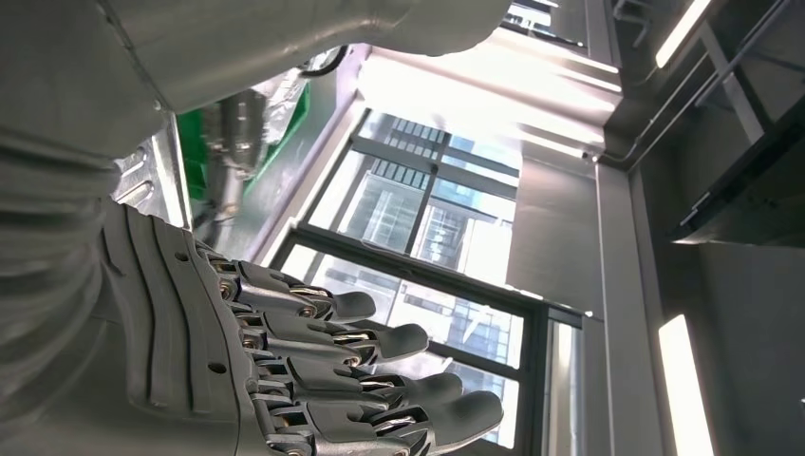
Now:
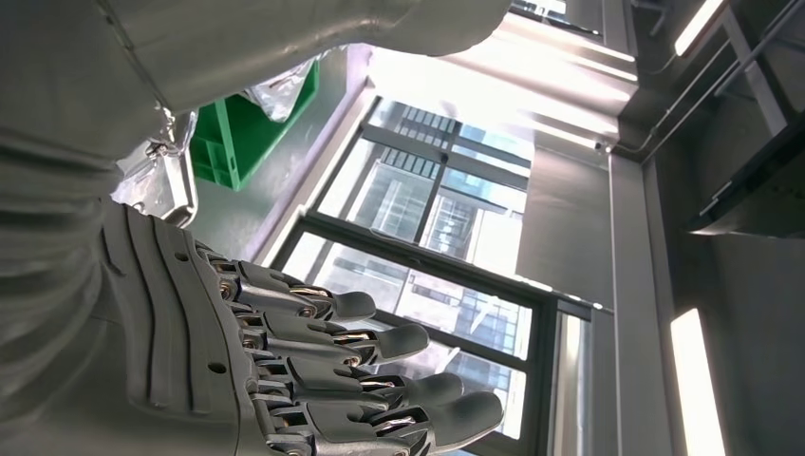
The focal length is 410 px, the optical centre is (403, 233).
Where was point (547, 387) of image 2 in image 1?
[539, 395]
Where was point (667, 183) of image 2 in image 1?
[653, 191]
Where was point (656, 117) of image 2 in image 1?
[640, 126]
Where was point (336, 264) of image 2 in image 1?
[328, 275]
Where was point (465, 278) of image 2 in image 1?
[457, 288]
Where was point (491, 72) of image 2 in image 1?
[479, 84]
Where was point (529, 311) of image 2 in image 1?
[520, 319]
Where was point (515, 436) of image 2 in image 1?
[509, 446]
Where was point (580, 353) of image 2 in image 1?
[572, 361]
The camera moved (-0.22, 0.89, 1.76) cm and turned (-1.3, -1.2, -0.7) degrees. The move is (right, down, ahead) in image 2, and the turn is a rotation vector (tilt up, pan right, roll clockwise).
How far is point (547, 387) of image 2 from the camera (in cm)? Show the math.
Match in image 1: (539, 395)
Lens distortion: small
With the camera's turn undone = (539, 395) rotated by (1.3, 1.2, 0.7) degrees = (545, 387)
Parallax in x = 545 − 547 = -2 px, too small to triangulate
Estimated depth ≈ 263.7 cm
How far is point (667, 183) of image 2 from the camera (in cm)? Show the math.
Match in image 1: (653, 191)
Lens distortion: small
With the camera's turn undone = (653, 191) rotated by (1.3, 1.2, 0.7) degrees = (666, 184)
Parallax in x = 666 − 667 = -1 px, too small to triangulate
Estimated depth ≈ 310.8 cm
